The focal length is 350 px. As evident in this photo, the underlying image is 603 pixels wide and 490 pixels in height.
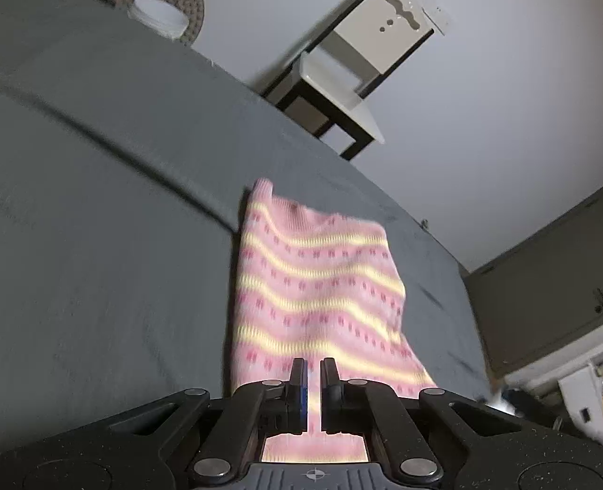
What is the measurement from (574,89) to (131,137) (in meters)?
2.240

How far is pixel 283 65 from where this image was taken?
1500 millimetres

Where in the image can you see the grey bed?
[80, 237]

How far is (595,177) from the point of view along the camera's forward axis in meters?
1.852

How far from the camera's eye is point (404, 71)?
150.8 cm

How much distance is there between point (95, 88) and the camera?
0.922 ft

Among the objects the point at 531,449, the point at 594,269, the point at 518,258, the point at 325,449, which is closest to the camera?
the point at 531,449

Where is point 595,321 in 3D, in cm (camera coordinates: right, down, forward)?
(184.3, 42.4, 160.4)

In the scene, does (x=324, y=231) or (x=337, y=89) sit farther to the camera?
(x=337, y=89)

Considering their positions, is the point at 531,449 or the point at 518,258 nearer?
the point at 531,449

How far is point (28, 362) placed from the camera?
0.454ft

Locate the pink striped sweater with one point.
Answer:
[310,285]

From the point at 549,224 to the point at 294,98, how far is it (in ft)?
6.869

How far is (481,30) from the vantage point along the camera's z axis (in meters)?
1.317

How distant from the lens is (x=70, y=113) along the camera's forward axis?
0.245 m

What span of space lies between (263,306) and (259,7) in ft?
4.953

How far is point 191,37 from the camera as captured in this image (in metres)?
1.334

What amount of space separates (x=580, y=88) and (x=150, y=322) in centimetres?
233.6

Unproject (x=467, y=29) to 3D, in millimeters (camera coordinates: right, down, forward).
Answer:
(770, -1059, 1324)
